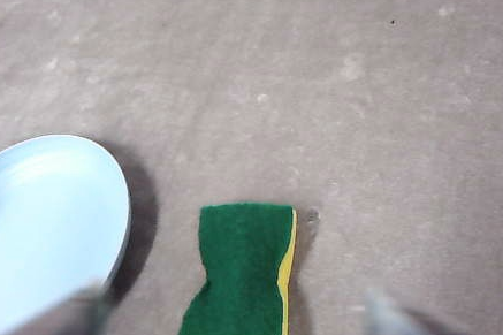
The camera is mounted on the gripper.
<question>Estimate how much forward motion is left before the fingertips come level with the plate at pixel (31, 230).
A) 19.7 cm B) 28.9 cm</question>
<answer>B</answer>
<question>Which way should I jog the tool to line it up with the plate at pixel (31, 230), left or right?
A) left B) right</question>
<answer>A</answer>
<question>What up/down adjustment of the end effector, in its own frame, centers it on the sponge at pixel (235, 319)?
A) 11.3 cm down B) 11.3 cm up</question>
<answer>A</answer>
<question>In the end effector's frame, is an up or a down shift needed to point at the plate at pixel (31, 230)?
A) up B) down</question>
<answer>B</answer>
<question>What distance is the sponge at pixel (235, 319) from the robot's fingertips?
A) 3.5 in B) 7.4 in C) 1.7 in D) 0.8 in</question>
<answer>B</answer>
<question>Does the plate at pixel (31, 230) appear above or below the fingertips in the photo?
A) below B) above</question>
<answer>B</answer>
